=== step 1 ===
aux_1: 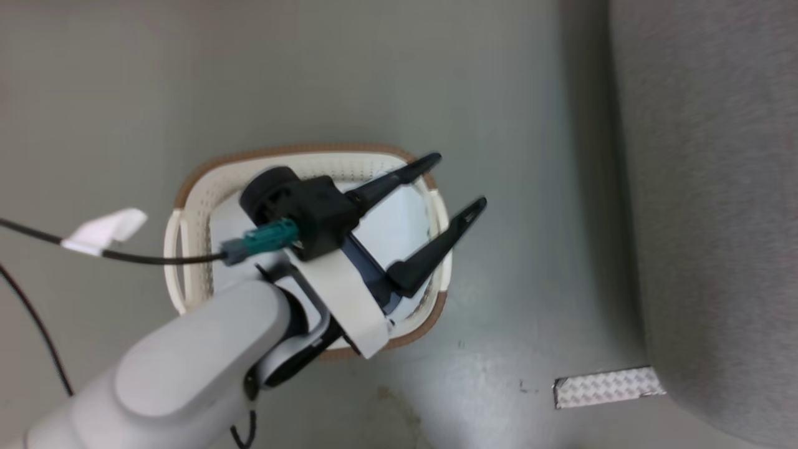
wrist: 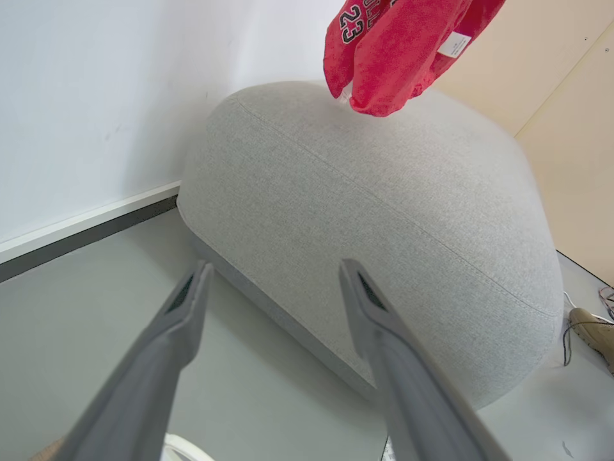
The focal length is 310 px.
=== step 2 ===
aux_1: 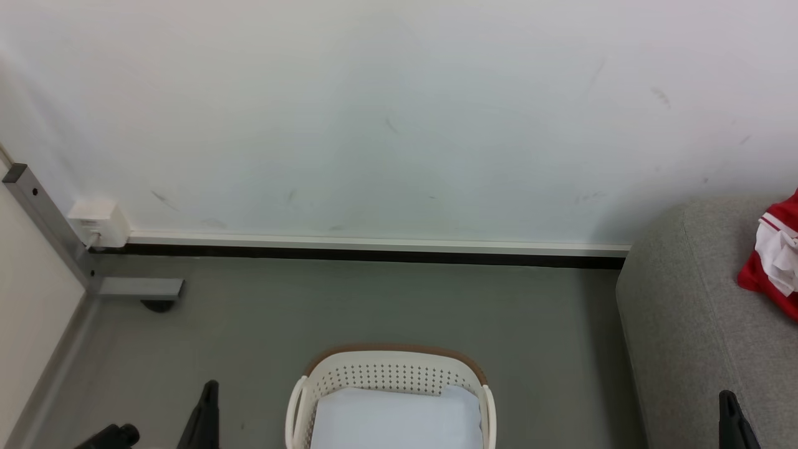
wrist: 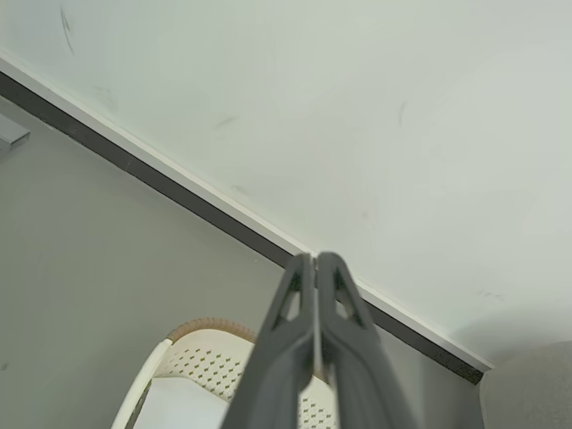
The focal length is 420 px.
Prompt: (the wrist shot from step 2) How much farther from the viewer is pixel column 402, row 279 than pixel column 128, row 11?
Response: Just about 17.5 cm.

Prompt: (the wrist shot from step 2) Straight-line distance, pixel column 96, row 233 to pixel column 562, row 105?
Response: Just about 70.2 cm.

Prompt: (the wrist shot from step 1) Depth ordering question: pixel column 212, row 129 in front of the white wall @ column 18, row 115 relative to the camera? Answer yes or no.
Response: No

